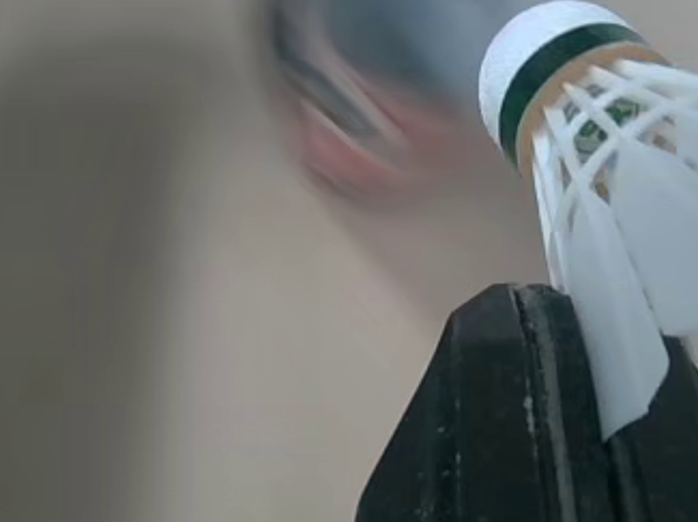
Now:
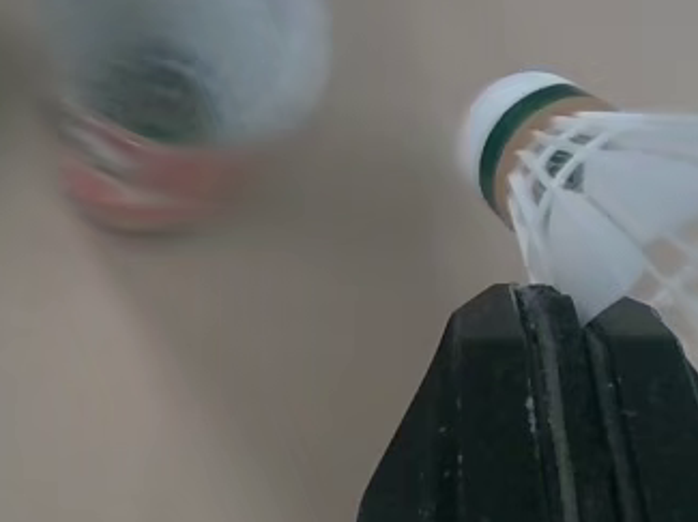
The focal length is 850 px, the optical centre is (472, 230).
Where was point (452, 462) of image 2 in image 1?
on the gripper
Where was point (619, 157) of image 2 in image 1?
moved
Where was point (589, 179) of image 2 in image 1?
moved
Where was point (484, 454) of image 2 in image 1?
on the gripper
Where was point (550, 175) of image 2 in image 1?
moved
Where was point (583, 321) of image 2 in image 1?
on the gripper
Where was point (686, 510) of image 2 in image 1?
on the gripper
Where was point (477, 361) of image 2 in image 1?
on the gripper
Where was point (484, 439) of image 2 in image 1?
on the gripper
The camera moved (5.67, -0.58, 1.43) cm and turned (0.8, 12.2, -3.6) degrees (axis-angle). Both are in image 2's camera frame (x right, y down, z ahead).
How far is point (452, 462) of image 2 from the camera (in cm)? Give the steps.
In image 1: it moves with the camera, so can't triangulate
Estimated depth: about 6.4 cm
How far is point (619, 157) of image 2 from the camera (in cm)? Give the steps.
In image 1: it moved, so can't triangulate
Estimated depth: about 10.9 cm
